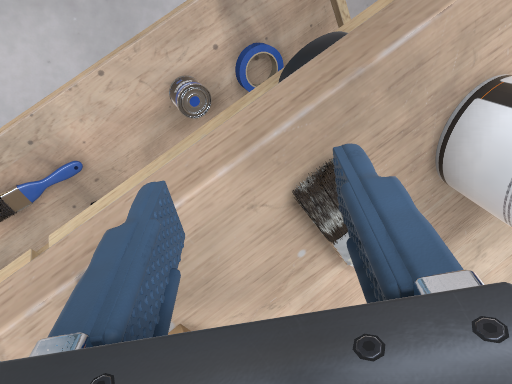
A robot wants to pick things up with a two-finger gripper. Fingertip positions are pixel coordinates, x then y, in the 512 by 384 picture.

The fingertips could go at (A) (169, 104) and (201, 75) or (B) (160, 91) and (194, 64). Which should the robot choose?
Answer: A

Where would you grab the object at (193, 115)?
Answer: [[176, 112], [205, 82]]

